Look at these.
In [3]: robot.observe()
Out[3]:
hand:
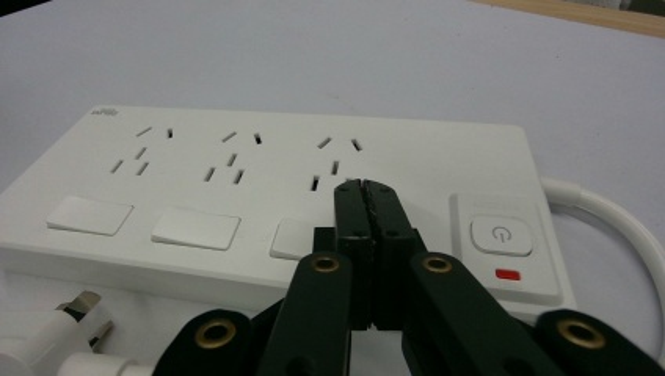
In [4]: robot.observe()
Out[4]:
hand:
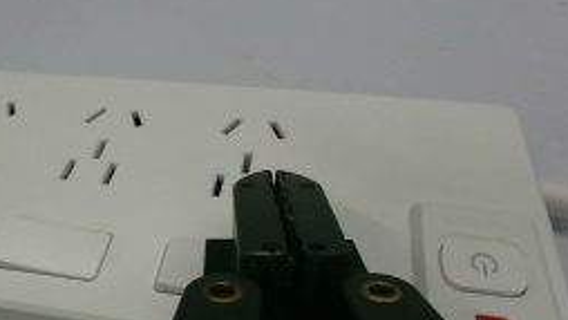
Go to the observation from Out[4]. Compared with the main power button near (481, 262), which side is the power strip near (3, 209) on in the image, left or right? Left
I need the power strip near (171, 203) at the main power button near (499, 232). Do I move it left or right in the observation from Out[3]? Right
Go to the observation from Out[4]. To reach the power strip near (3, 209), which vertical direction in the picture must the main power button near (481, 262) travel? Up
